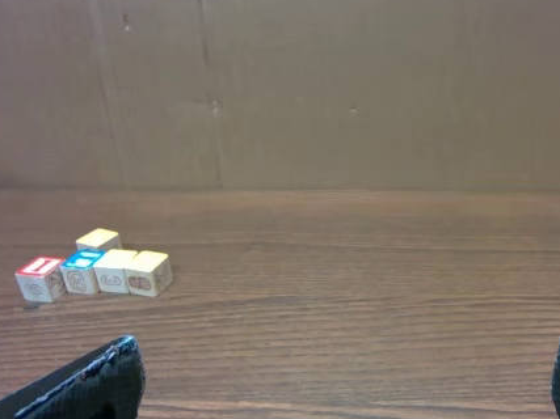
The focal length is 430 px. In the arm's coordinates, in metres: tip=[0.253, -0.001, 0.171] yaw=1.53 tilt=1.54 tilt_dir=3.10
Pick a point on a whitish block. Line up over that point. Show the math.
Whitish block: pixel (38, 278)
Spot straight below the gripper: below the picture
Gap right in the picture ≈ -0.279 m
Gap up in the picture ≈ 0.244 m
Picture right, in the arm's axes = (cos(yaw), sin(yaw)) = (cos(1.53), sin(1.53)) = (0.041, 0.999)
Picture up, in the arm's axes = (-sin(yaw), cos(yaw)) = (-0.999, 0.041)
Move = gap right × picture right + gap up × picture up = -0.279 × (0.041, 0.999) + 0.244 × (-0.999, 0.041) = (-0.255, -0.269) m
Goal = tip + move = (0.253, -0.001) + (-0.255, -0.269) = (-0.002, -0.270) m
Distance to move = √((-0.255)² + (-0.269)²) = 0.371 m
Lined up already (within 0.02 m)? 0.371 ≥ 0.02, so no
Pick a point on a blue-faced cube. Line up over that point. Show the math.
Blue-faced cube: pixel (79, 266)
Spot straight below the gripper: below the picture
Gap right in the picture ≈ -0.250 m
Gap up in the picture ≈ 0.259 m
Picture right, in the arm's axes = (cos(yaw), sin(yaw)) = (cos(1.53), sin(1.53)) = (0.041, 0.999)
Picture up, in the arm's axes = (-sin(yaw), cos(yaw)) = (-0.999, 0.041)
Move = gap right × picture right + gap up × picture up = -0.250 × (0.041, 0.999) + 0.259 × (-0.999, 0.041) = (-0.269, -0.239) m
Goal = tip + move = (0.253, -0.001) + (-0.269, -0.239) = (-0.016, -0.240) m
Distance to move = √((-0.269)² + (-0.239)²) = 0.360 m
Lined up already (within 0.02 m)? 0.360 ≥ 0.02, so no
